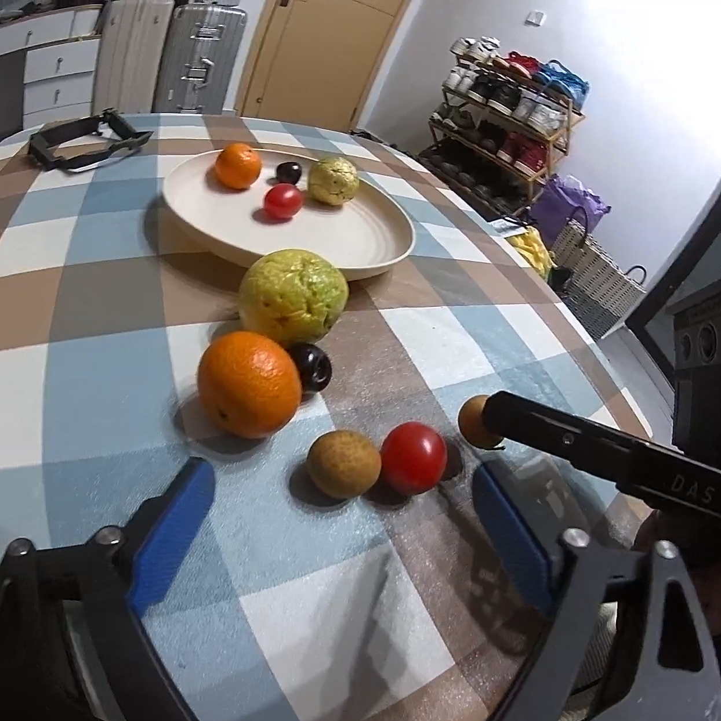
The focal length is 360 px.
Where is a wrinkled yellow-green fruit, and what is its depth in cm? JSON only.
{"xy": [292, 294], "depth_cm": 17.4}
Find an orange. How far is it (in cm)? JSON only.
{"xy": [247, 378], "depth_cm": 14.0}
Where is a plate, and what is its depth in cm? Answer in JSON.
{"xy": [366, 234], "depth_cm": 33.6}
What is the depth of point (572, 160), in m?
1.463
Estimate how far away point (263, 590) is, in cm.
12.5
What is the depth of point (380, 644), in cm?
12.1
